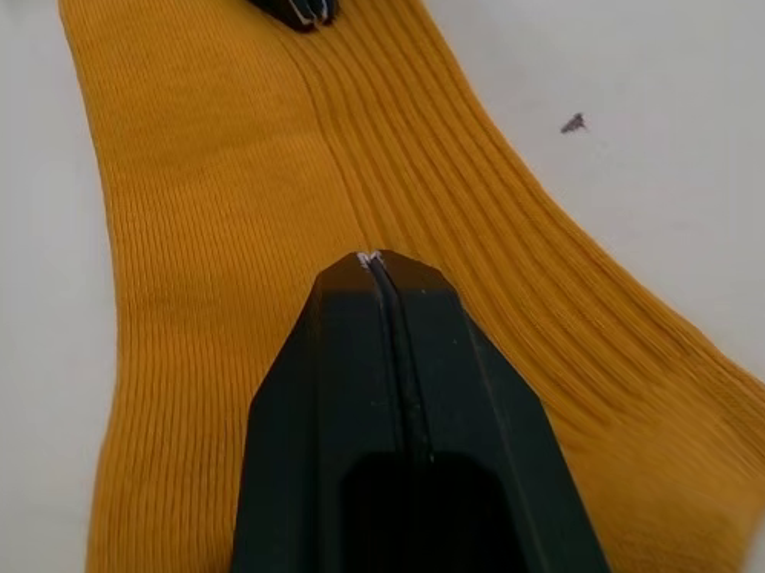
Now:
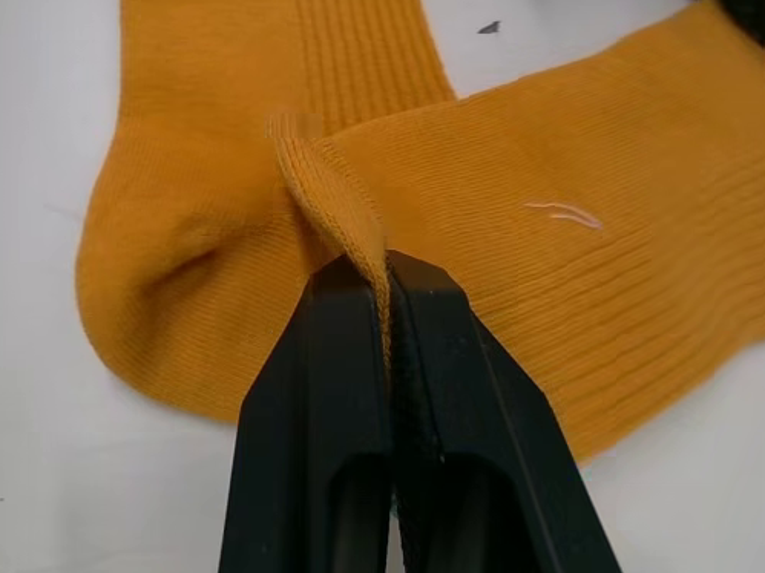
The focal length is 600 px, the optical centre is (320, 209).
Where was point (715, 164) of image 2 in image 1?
out of view
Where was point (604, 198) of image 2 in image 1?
out of view
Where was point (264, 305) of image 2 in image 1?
out of view
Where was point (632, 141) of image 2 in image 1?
out of view
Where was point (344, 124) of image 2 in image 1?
hidden
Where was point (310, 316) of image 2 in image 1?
on the gripper
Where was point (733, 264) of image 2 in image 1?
out of view
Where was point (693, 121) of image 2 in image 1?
out of view
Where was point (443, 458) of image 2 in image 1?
on the gripper
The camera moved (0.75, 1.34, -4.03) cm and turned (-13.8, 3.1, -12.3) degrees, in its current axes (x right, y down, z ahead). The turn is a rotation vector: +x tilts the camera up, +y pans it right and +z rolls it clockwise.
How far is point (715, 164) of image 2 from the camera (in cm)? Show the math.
In image 1: out of view, so can't triangulate
Depth by eye ≈ 13.1 cm
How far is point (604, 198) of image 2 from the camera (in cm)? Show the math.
In image 1: out of view, so can't triangulate
Depth by eye ≈ 12.3 cm
